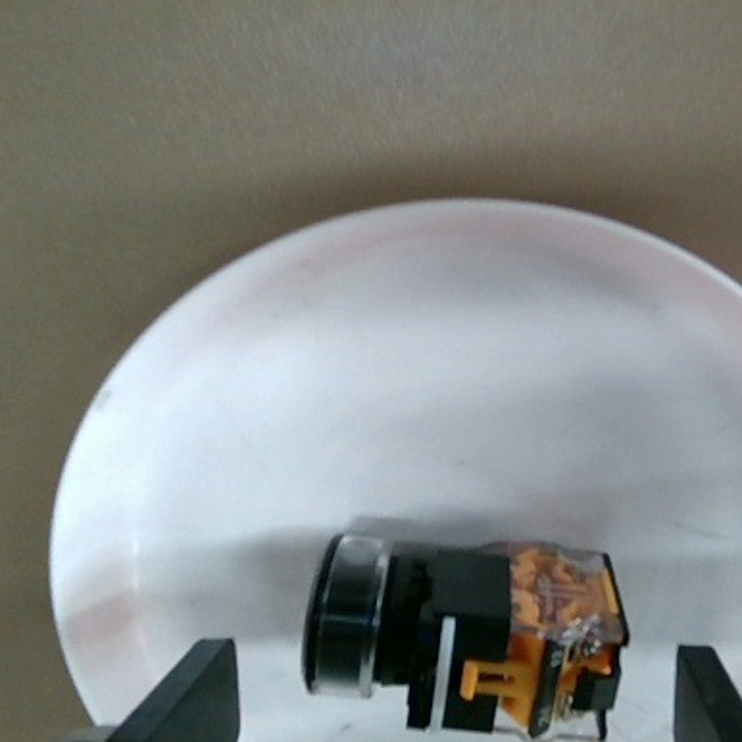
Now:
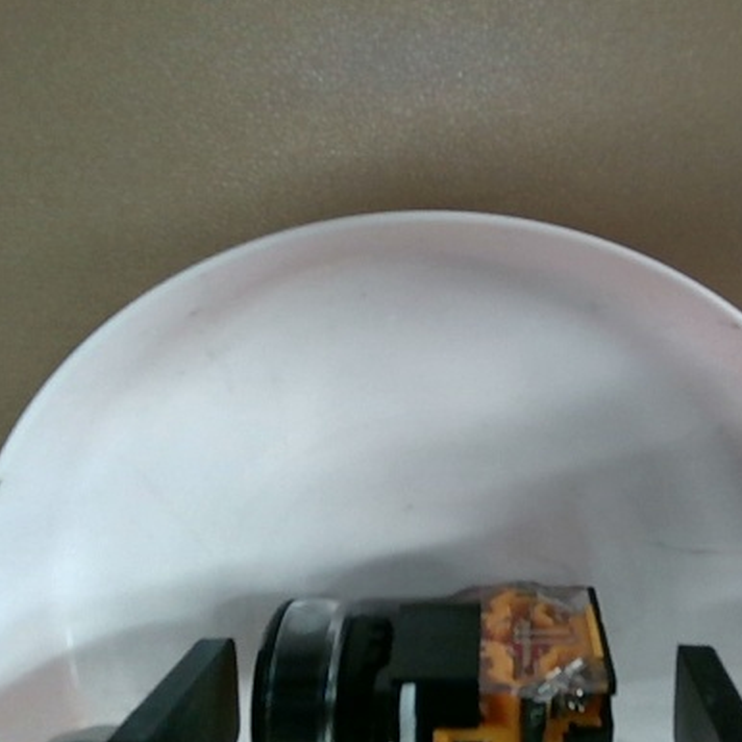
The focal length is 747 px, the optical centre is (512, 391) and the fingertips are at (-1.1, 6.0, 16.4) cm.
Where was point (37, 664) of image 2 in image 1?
[110, 575]
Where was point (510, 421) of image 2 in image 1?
[557, 394]
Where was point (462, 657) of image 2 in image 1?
[496, 600]
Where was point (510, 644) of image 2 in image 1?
[535, 594]
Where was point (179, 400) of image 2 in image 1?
[269, 340]
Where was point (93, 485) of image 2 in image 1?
[181, 409]
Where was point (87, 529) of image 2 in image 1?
[169, 445]
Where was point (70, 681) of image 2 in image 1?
[134, 593]
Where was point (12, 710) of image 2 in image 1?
[87, 626]
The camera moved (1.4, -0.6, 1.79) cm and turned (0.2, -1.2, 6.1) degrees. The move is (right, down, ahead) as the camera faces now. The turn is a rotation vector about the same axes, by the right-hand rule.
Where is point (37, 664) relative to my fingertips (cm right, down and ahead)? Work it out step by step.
In image 1: (110, 575)
Lens distortion: small
Corrected for the turn = (110, 575) rotated by (-0.2, 1.2, -6.1) degrees = (151, 616)
Parallax in x = 151 - 37 = 114 px
Pixels from centre = 151 - 512 = -361 px
Depth = (focal length * move right - pixels from centre * move ahead) / parallax = (747 * 1.4 - (-361) * 1.79) / 114 = (1045.8 - (-646.19)) / 114 = 1691.99 / 114 = 14.8 cm
Right of the camera = (x - centre x) * depth / focal length = (37 - 512) * 14.8 / 747 = -9.4 cm
Down from the camera = (y - centre y) * depth / focal length = (664 - 391) * 14.8 / 747 = 5.4 cm
From the fingertips = (right, down, depth) - fingertips = (-9.4, 5.4, 14.8) - (-1.1, 6.0, 16.4) = (-8.3, -0.6, -1.6) cm
Would closing now pinch that exact spot? no
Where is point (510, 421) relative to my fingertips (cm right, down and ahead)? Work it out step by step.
In image 1: (557, 394)
Lens distortion: small
Corrected for the turn = (557, 394) rotated by (-0.2, 1.2, -6.1) degrees = (573, 391)
Parallax in x = 573 - 510 = 63 px
Pixels from centre = 573 - 512 = 61 px
Depth = (focal length * move right - pixels from centre * move ahead) / parallax = (747 * 1.4 - 61 * 1.79) / 63 = (1045.8 - 109.19) / 63 = 936.61 / 63 = 14.9 cm
Right of the camera = (x - centre x) * depth / focal length = (510 - 512) * 14.9 / 747 = 0.0 cm
Down from the camera = (y - centre y) * depth / focal length = (421 - 391) * 14.9 / 747 = 0.6 cm
From the fingertips = (right, down, depth) - fingertips = (0.0, 0.6, 14.9) - (-1.1, 6.0, 16.4) = (1.1, -5.4, -1.5) cm
Would closing now pinch that exact spot? no
